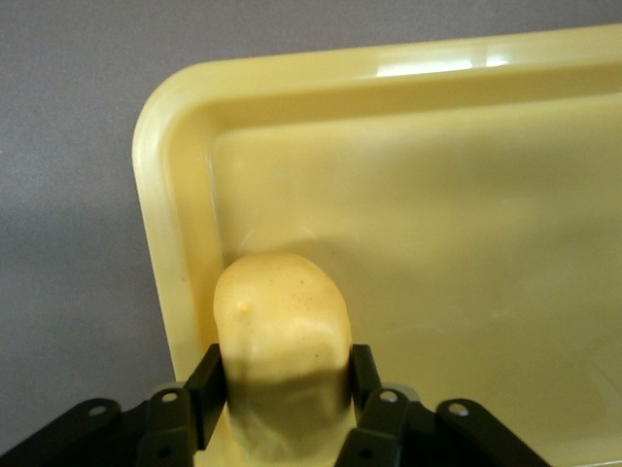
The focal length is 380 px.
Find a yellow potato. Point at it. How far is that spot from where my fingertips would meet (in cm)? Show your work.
Where the fingertips would meet: at (290, 380), depth ≈ 16.4 cm
Yellow potato: at (283, 341), depth ≈ 13.1 cm
Ahead = object depth − fingertip depth = 13.1 − 16.4 = -3.3 cm
Right of the fingertips ≈ 0.0 cm
Down from the fingertips ≈ -2.6 cm
Total distance = √(ahead² + right² + down²) = √((-3.3)² + 0.0² + (-2.6)²) = 4.2 cm
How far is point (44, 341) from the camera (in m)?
0.20
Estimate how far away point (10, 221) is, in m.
0.18
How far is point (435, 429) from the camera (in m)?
0.11
